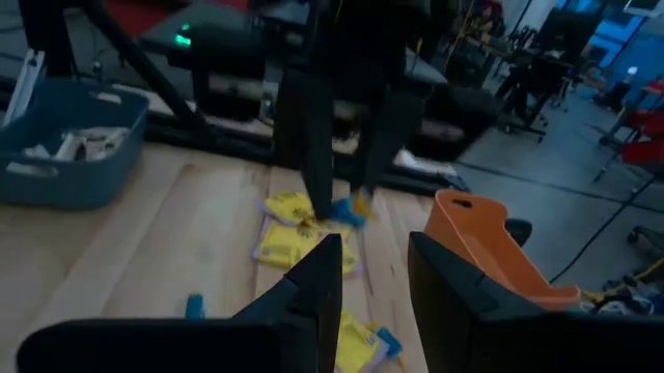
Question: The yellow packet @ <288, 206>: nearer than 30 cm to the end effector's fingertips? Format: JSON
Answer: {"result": false}

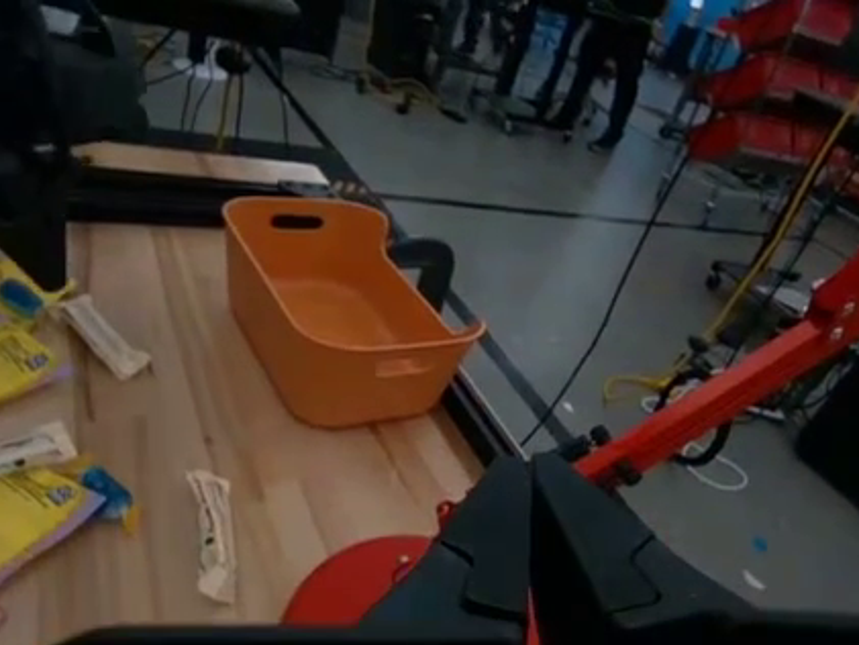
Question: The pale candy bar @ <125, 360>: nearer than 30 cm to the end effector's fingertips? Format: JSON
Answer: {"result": false}

